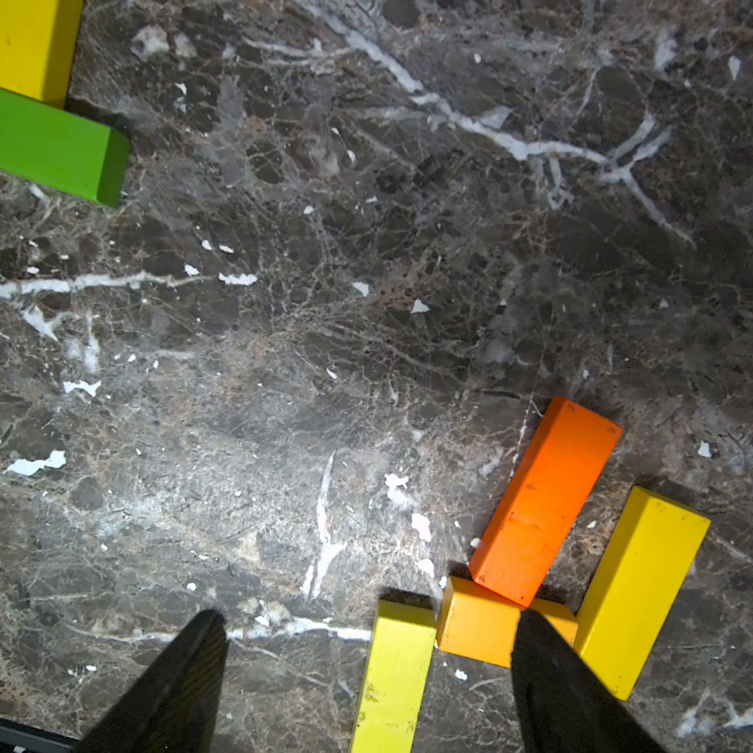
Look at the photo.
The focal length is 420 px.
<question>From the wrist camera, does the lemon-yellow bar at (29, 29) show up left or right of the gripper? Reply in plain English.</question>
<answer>Measured against the claw, the lemon-yellow bar at (29, 29) lies left.</answer>
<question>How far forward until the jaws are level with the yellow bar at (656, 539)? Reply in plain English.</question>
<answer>Projected onto the approach axis, the distance from the fingertips to the yellow bar at (656, 539) comes to 80 mm.</answer>
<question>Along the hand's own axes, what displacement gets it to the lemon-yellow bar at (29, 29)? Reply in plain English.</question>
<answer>Using the gripper's own axes, the move from the fingertips to the lemon-yellow bar at (29, 29) is 141 mm to the left, 133 mm up and 154 mm forward.</answer>
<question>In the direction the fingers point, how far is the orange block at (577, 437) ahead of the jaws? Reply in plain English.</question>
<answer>The axial distance from the jaws to the orange block at (577, 437) is 96 mm.</answer>
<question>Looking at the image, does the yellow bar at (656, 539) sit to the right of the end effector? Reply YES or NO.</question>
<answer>YES</answer>
